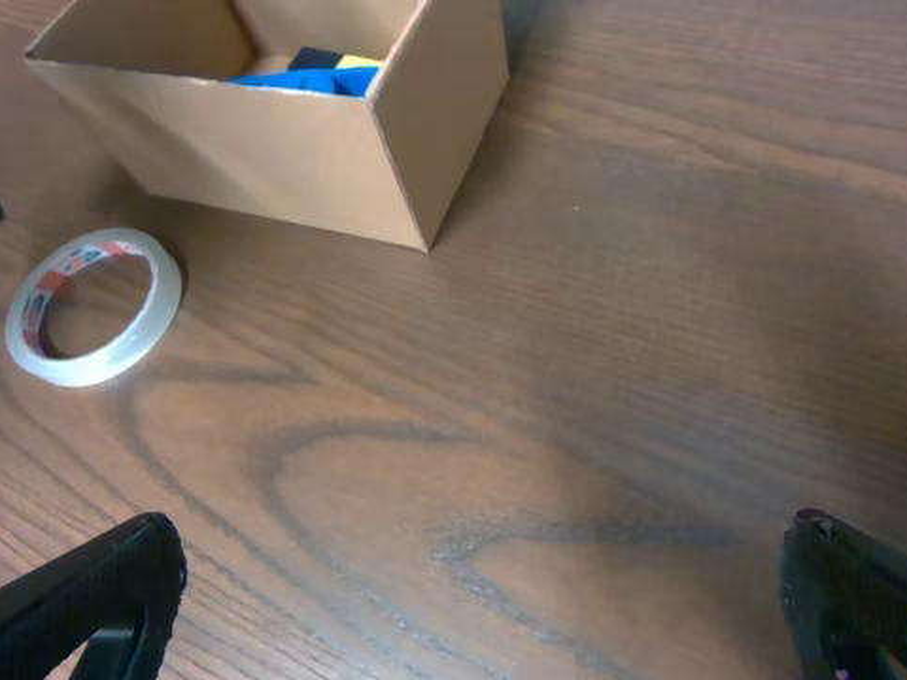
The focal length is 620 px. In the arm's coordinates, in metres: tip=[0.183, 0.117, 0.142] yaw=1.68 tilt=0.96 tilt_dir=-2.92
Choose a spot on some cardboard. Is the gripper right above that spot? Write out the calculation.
Cardboard: pixel (341, 163)
Spot straight below the gripper: (547, 636)
Error right in the image ≈ -0.078 m
Error up in the image ≈ 0.189 m
Image right, in the arm's axes = (cos(yaw), sin(yaw)) = (cos(1.68), sin(1.68)) = (-0.109, 0.994)
Image up, in the arm's axes = (-sin(yaw), cos(yaw)) = (-0.994, -0.109)
Move = error right * image right + error up * image up = -0.078 * (-0.109, 0.994) + 0.189 * (-0.994, -0.109) = (-0.179, -0.098) m
Goal = tip + move = (0.183, 0.117) + (-0.179, -0.098) = (0.004, 0.019) m
Distance to move = sqrt((-0.179)^2 + (-0.098)^2) = 0.204 m
Lined up (within 0.02 m)? 0.204 >= 0.02, so no
